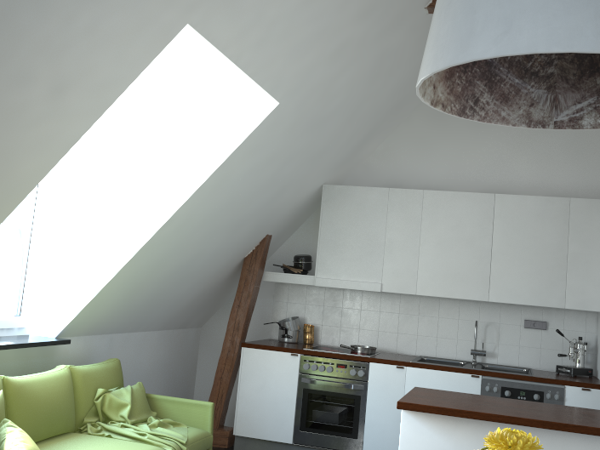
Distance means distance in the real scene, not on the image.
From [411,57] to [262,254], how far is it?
2.14 meters

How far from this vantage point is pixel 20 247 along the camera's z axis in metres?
25.7

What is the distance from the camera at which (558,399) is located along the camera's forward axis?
5.77 metres

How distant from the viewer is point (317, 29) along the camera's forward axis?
440cm

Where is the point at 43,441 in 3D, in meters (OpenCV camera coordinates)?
(-1.43, 1.21, 4.28)

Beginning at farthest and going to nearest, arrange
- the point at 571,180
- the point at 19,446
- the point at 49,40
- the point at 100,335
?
the point at 571,180, the point at 100,335, the point at 19,446, the point at 49,40

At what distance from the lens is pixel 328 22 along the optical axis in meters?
4.43

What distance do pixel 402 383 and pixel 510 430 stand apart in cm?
435

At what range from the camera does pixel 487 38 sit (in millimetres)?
1578

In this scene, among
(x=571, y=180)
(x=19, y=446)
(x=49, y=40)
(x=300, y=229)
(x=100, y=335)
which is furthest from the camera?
(x=300, y=229)

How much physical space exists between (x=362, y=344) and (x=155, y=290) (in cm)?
216

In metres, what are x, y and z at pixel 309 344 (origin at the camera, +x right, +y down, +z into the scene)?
(0.09, 1.09, 6.95)

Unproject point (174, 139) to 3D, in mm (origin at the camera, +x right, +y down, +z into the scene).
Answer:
(-832, -563, 4969)

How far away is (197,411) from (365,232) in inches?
88.6

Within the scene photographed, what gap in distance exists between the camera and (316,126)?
5.56 meters

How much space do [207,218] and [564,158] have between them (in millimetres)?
3312

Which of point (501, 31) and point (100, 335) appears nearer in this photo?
point (501, 31)

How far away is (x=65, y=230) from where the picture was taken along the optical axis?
512 cm

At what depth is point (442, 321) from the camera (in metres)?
6.81

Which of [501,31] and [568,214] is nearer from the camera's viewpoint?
[501,31]

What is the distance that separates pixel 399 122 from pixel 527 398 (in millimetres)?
2706

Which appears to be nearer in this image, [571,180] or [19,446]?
[19,446]

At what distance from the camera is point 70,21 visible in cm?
287
